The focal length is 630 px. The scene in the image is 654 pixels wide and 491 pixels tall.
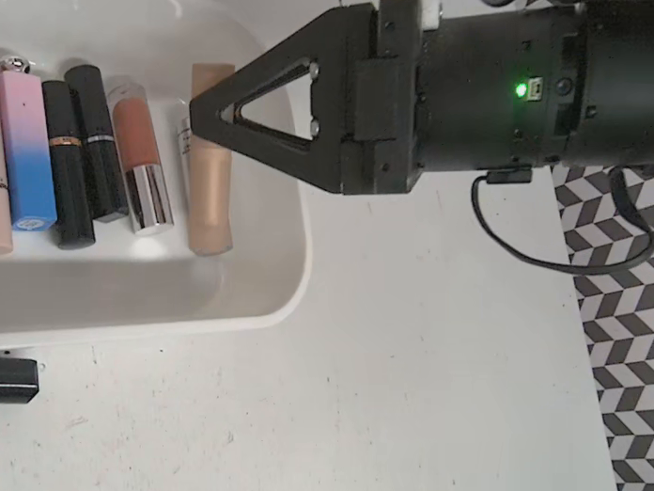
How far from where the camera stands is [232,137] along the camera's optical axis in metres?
0.295

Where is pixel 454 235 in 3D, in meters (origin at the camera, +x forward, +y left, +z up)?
(0.624, -0.107, 0.004)

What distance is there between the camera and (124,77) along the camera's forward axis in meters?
0.374

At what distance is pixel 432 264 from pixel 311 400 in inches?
7.68

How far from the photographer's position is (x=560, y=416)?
0.694m

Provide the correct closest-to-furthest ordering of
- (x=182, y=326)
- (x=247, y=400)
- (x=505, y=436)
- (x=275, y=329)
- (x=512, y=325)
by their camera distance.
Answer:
(x=182, y=326) < (x=247, y=400) < (x=275, y=329) < (x=505, y=436) < (x=512, y=325)

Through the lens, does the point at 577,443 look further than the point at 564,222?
No

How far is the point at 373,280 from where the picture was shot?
0.519 m

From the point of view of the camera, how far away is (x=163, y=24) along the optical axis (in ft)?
1.153

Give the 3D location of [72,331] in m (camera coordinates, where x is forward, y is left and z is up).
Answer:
(0.262, 0.112, -0.036)

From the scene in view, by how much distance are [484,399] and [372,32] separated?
1.331ft

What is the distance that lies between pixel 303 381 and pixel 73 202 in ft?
0.651

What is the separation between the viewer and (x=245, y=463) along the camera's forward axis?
38.1cm

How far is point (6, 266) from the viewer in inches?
11.60

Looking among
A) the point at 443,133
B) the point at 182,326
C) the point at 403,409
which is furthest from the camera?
the point at 403,409

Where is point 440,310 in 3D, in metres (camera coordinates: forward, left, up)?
(0.578, -0.090, -0.055)

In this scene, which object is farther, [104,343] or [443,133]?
[104,343]

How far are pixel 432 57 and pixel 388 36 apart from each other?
0.020 meters

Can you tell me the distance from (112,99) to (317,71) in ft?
0.486

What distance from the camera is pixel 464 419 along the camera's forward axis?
565mm

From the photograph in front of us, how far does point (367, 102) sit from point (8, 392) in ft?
0.635

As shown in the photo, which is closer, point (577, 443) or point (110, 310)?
point (110, 310)

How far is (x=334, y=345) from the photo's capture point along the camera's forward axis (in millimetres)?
468
